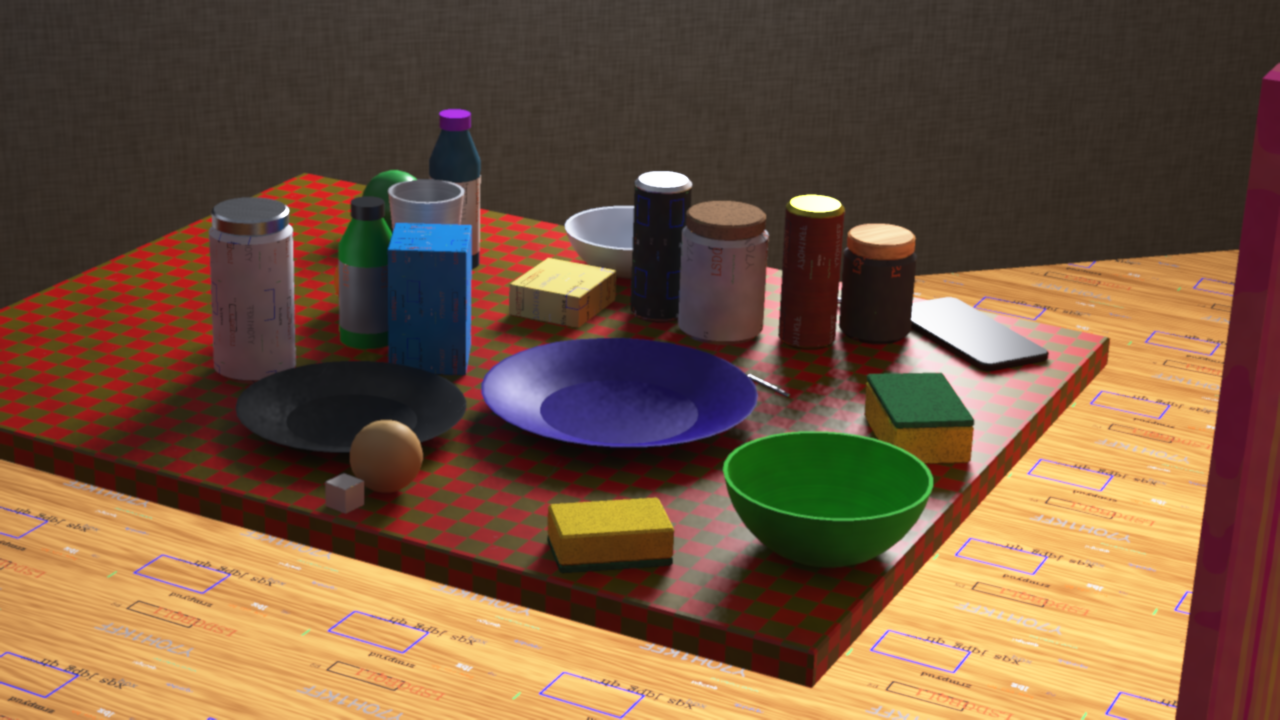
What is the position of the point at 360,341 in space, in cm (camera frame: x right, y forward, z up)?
(-25.2, 214.7, 1.7)

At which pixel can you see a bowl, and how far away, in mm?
[826,491], 1858 mm

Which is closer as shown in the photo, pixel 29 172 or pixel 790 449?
pixel 790 449

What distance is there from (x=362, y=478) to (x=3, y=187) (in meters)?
2.780

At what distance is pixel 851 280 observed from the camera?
86.03 inches

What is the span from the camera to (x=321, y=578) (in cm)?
372.8

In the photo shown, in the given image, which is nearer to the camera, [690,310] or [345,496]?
[345,496]

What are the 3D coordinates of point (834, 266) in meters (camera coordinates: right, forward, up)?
(0.176, 2.156, 0.085)

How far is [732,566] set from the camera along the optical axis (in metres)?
1.778

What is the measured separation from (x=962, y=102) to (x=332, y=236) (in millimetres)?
2761

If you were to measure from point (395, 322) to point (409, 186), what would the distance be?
0.239 meters

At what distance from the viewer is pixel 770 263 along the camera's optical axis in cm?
497.6

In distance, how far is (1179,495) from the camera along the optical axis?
4.117 meters

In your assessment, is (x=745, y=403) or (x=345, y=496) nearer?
(x=345, y=496)

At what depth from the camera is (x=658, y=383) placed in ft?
6.842

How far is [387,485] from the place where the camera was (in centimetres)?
185.3

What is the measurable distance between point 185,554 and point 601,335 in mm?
1763

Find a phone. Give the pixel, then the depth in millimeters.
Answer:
[974,335], 2208 millimeters

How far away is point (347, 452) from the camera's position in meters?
1.939
